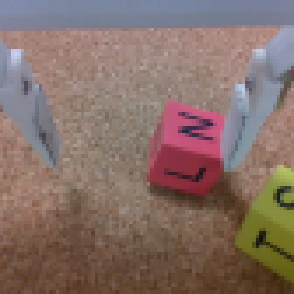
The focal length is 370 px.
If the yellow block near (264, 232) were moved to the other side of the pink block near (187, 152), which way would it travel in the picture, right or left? left
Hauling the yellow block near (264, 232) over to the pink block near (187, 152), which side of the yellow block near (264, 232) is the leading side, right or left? left
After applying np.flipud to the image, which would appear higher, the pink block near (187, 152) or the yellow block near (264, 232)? the yellow block
